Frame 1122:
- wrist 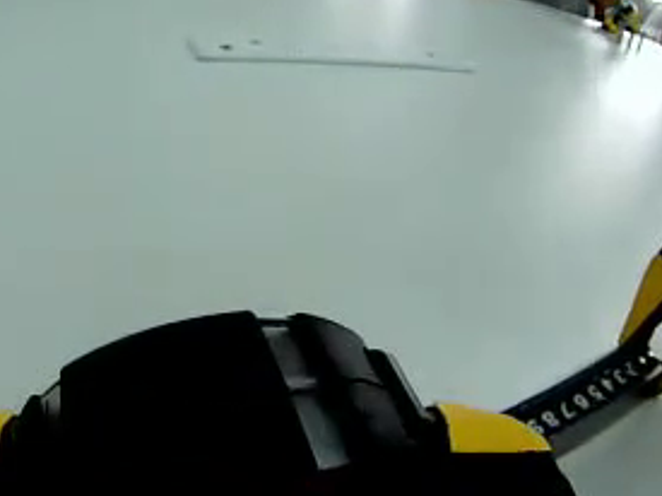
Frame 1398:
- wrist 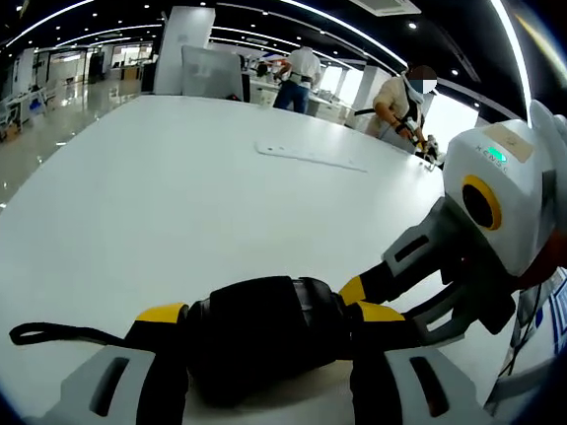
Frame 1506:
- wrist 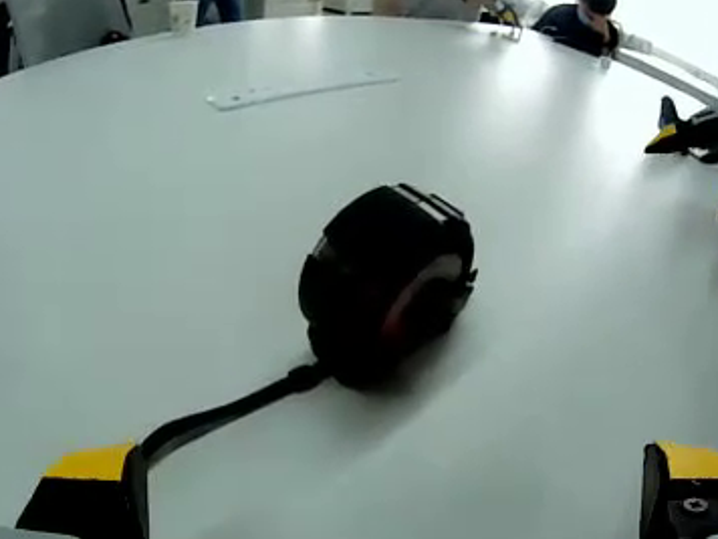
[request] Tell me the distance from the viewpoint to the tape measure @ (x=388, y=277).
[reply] 16.6cm
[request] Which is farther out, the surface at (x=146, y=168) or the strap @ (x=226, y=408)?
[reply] The surface at (x=146, y=168)
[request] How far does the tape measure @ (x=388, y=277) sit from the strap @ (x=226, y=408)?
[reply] 10.0cm
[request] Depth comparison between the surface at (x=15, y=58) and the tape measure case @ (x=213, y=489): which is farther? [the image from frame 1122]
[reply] The surface at (x=15, y=58)
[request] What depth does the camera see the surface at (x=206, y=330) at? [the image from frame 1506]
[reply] 23.1cm
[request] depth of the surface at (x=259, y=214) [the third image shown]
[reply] 31.8cm
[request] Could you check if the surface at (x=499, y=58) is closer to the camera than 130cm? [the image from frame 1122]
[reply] Yes
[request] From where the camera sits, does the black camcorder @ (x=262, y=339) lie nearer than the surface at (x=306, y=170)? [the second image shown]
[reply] Yes
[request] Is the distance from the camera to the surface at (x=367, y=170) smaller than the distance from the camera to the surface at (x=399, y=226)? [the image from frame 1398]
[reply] No
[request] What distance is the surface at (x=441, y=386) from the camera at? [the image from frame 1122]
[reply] 19.8cm
